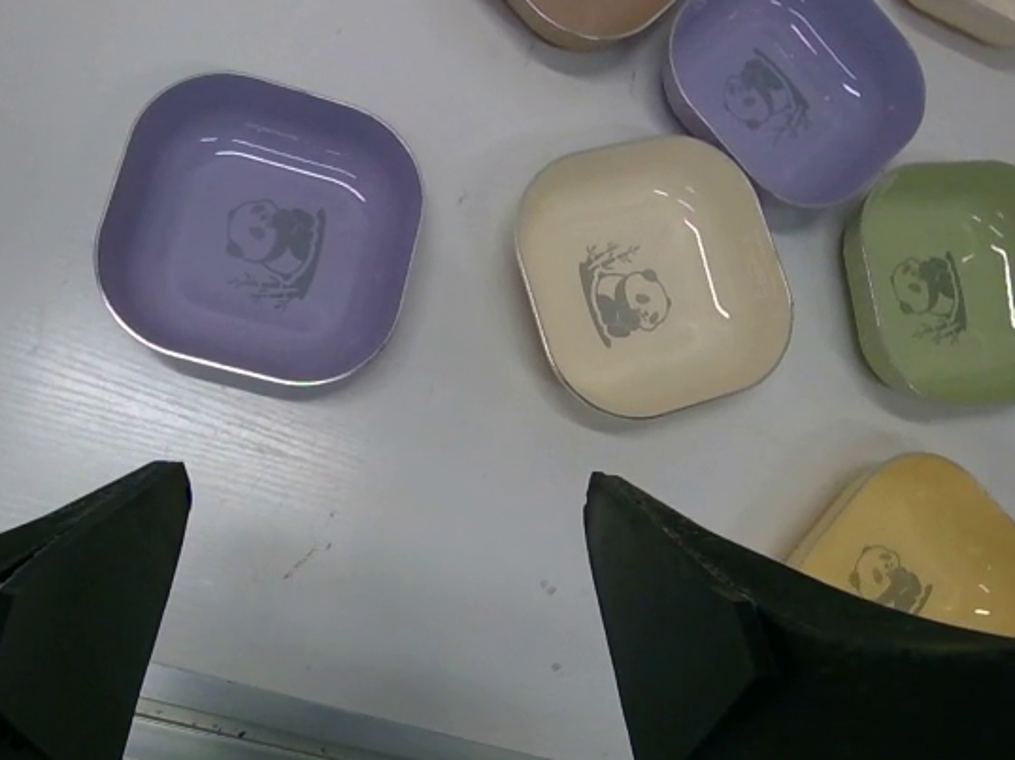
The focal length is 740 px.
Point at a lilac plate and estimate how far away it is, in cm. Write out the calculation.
Location: (263, 221)
Endpoints: (115, 190), (408, 271)
Size in pixels = sqrt((408 - 115)^2 + (271 - 190)^2) = 304 px
Physical size: about 14.2 cm
Depth = focal length * physical size / size in pixels = 740 * 14.2 / 304 = 34.6 cm
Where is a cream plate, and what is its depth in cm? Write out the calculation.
Location: (651, 272)
Endpoints: (614, 146), (693, 404)
Size in pixels = sqrt((693 - 614)^2 + (404 - 146)^2) = 270 px
Physical size: about 14.6 cm
Depth = focal length * physical size / size in pixels = 740 * 14.6 / 270 = 40.0 cm
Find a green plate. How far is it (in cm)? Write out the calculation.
Location: (929, 244)
Endpoints: (930, 165), (930, 396)
Size in pixels = 396 - 165 = 231 px
Physical size: about 13.5 cm
Depth = focal length * physical size / size in pixels = 740 * 13.5 / 231 = 43.2 cm
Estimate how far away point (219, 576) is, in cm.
35.4
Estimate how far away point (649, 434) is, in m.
0.402
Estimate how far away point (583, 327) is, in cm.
40.4
